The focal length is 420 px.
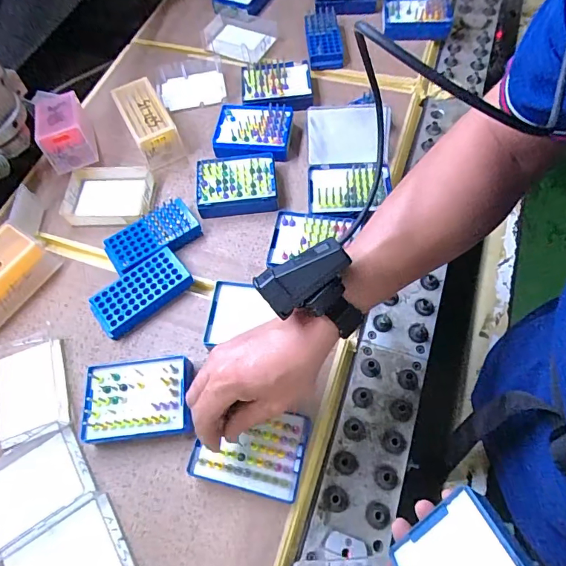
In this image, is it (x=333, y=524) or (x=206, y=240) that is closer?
(x=333, y=524)

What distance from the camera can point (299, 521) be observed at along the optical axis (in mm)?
408

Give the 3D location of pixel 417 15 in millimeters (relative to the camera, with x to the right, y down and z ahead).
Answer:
(221, -442, 687)

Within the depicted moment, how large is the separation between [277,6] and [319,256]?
2.138 ft

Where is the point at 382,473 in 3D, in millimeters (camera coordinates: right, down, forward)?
(100, 193, 422)

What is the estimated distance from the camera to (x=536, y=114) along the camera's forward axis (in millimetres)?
278

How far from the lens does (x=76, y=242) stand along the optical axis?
563 millimetres

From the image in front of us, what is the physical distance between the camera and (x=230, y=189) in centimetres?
55.2

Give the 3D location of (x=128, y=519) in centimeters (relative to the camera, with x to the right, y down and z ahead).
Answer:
(-15.0, 23.0, 40.5)

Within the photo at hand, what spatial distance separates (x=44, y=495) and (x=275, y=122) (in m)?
0.546

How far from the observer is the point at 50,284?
0.534m

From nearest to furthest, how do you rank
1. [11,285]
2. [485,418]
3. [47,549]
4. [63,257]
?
[485,418] → [47,549] → [11,285] → [63,257]

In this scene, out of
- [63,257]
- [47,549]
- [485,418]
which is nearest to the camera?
[485,418]

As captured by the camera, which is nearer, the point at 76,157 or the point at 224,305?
the point at 224,305

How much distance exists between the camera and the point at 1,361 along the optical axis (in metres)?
0.485

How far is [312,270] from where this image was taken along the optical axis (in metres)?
0.328

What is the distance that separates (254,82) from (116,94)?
0.205 meters

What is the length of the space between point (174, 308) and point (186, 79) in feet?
1.349

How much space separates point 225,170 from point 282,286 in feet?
0.942

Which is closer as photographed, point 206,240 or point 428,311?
point 428,311

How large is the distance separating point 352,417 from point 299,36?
66.9cm

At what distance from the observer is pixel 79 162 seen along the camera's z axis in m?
0.581

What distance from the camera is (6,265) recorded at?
0.486m
